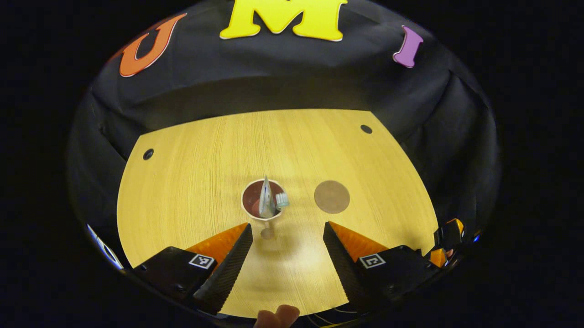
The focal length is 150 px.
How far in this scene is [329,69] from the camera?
357 mm

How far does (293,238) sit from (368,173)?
27.2 cm

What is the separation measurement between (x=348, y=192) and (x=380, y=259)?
278 mm

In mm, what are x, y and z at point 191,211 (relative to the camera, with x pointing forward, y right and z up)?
(257, -219, -110)

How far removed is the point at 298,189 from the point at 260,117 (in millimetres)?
308

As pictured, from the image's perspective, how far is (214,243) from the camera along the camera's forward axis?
0.093 metres

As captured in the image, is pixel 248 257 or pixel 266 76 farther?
pixel 266 76

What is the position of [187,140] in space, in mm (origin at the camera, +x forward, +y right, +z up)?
(374, -328, 99)

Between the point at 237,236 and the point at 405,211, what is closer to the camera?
the point at 237,236

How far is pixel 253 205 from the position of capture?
23.6cm

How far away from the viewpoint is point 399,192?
0.332m

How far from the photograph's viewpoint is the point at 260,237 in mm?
250

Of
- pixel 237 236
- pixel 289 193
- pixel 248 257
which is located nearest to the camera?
pixel 237 236

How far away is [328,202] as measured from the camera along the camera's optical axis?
30.8 centimetres

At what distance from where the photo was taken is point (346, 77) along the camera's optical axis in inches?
15.22

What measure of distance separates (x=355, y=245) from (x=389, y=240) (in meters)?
0.284

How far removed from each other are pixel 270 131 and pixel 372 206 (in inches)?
14.40

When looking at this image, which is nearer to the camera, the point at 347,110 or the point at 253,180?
the point at 253,180

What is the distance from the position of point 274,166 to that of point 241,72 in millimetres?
328

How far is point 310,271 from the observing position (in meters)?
0.214

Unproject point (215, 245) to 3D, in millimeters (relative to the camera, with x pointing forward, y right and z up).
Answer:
(90, -61, -72)

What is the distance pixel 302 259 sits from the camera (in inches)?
9.02

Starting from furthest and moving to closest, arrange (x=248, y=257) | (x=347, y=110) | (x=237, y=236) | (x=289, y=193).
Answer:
(x=347, y=110), (x=289, y=193), (x=248, y=257), (x=237, y=236)
